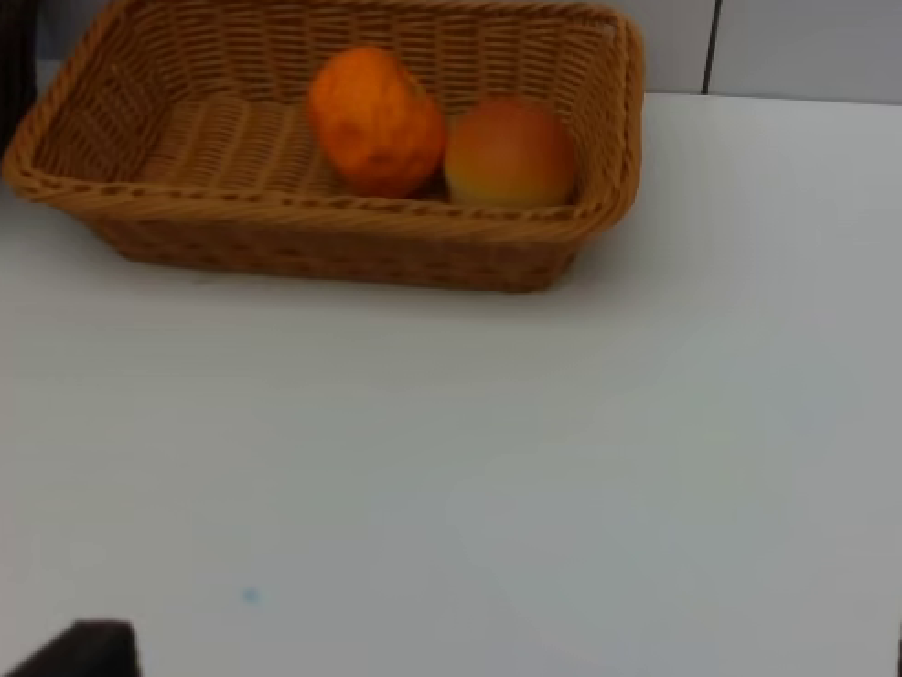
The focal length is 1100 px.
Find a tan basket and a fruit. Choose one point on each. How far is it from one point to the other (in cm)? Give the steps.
Tan basket: at (169, 139), depth: about 57.8 cm
Fruit: at (377, 123), depth: about 50.0 cm
Gap in the image plane: about 11.6 cm
Depth gap = 57.8 - 50.0 = 7.8 cm
Total distance = sqrt(gap in the image plane^2 + depth gap^2) = sqrt(11.6^2 + 7.8^2) = 14.0 cm
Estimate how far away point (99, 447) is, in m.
0.44
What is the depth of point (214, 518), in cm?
41.7
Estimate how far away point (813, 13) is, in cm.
57.4
